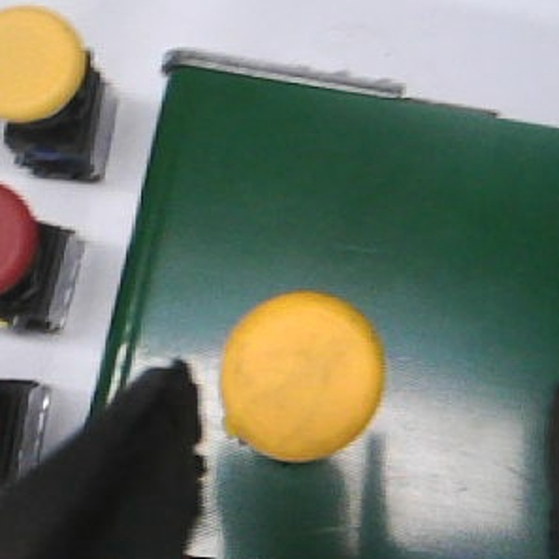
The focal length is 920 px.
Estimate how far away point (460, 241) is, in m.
0.297
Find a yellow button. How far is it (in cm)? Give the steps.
Position in the image: (303, 362)
Endpoints: (223, 377), (383, 377)
Size in the image = 383 − 223 = 160 px
Real size ≈ 3.7 cm
Depth = focal length × real size / size in the image = 920 × 3.7 / 160 = 21.3 cm
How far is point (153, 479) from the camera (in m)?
0.101
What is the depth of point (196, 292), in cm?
28.7
